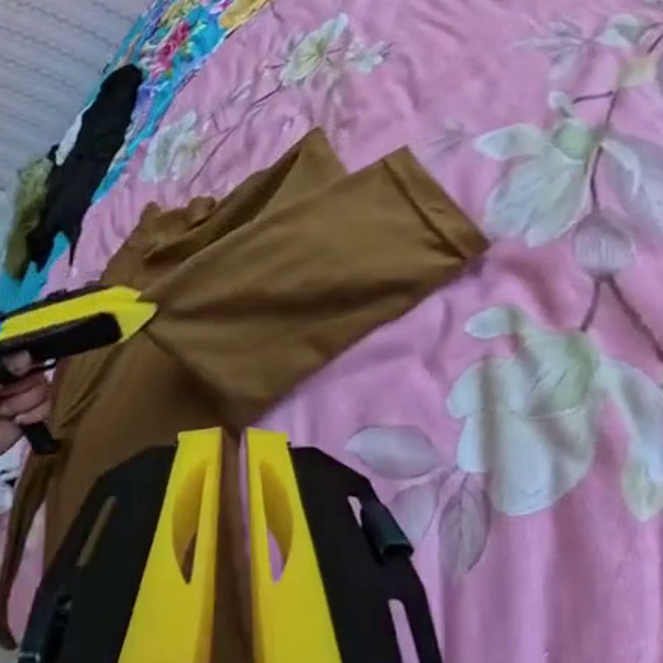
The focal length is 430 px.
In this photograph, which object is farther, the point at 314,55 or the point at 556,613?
the point at 314,55

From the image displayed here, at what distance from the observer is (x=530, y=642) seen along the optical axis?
140 mm

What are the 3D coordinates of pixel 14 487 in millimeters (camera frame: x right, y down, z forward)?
(-583, 271, 606)

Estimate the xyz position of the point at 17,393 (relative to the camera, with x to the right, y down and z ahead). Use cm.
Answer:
(-21.4, 3.4, 23.9)

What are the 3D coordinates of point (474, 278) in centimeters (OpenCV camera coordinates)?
(7.2, -2.8, 21.8)

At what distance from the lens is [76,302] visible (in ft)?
0.78

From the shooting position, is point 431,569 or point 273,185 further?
point 273,185

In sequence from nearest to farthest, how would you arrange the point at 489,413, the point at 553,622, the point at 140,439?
the point at 553,622, the point at 489,413, the point at 140,439

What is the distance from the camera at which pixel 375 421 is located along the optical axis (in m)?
0.22

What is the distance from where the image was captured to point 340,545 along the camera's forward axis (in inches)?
3.06

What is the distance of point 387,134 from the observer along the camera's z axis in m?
0.29

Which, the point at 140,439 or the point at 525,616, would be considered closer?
the point at 525,616

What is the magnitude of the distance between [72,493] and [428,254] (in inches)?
18.48

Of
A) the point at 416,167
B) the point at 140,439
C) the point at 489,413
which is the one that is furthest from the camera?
the point at 140,439

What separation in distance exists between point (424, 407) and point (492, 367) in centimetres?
3.8

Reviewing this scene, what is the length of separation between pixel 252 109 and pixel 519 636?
462 millimetres

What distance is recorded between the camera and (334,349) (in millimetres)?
249

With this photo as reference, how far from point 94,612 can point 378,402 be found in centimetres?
18.1

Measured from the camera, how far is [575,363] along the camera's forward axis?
6.84 inches

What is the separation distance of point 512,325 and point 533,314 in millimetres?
11

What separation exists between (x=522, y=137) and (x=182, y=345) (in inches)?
9.16

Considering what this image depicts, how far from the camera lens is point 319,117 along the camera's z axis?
348 mm

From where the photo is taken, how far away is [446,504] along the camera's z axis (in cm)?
18.3
